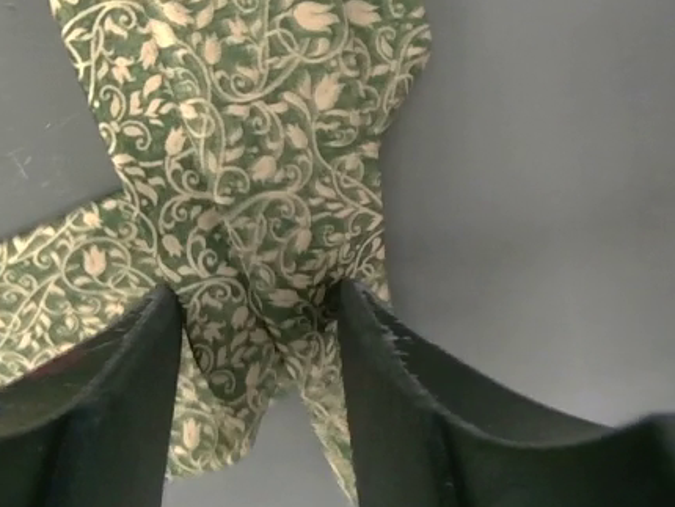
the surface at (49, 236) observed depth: 6 in
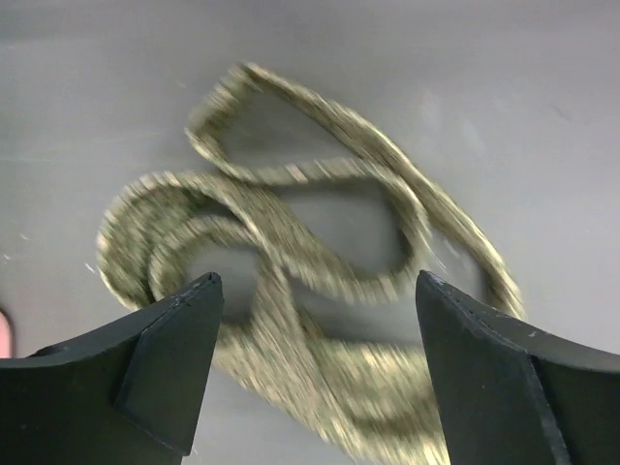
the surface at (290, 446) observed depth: 10 in
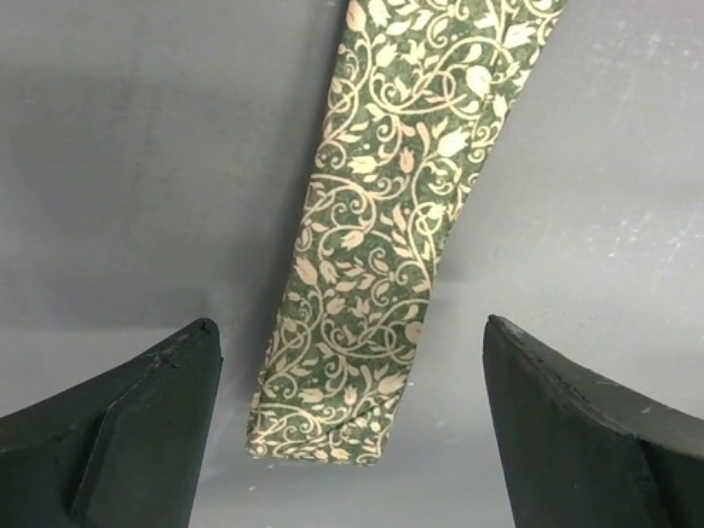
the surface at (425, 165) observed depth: 5 in
